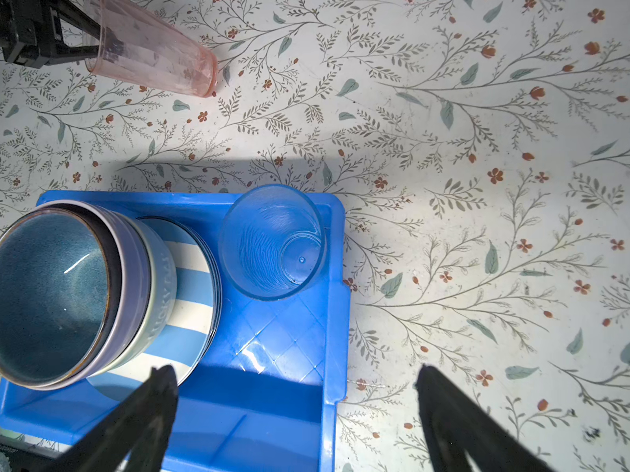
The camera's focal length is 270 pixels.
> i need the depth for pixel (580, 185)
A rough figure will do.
About 31 cm
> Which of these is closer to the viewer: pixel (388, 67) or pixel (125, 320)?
Pixel (125, 320)
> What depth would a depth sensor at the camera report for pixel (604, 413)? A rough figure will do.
About 28 cm
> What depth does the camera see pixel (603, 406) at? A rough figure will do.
About 28 cm
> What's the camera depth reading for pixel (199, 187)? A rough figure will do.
About 37 cm
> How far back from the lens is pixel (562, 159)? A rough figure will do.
About 31 cm
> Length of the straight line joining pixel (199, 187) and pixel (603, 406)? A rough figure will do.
About 51 cm
